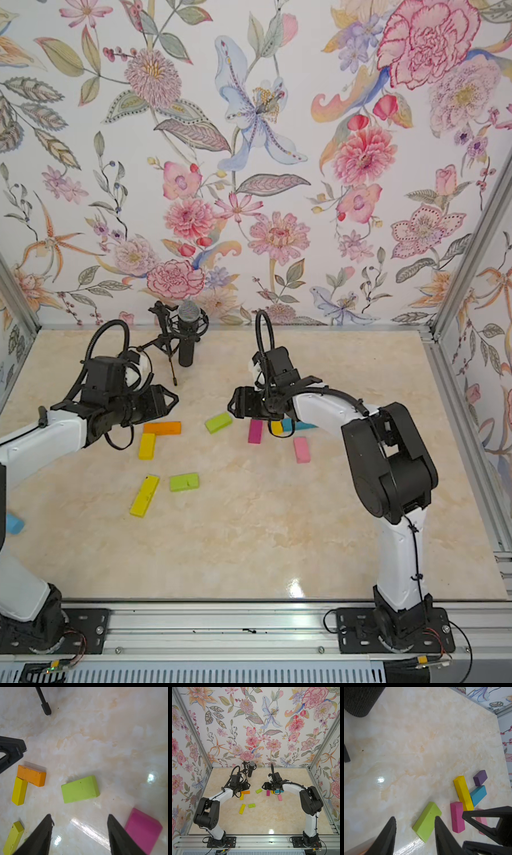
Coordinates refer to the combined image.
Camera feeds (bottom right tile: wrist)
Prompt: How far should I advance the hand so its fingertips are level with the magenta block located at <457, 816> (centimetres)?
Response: 8.5

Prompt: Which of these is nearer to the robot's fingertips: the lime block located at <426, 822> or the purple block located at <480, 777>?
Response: lime block

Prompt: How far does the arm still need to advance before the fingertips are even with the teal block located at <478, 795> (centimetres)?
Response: 15.3

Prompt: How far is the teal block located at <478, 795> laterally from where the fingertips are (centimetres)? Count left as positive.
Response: -18.6

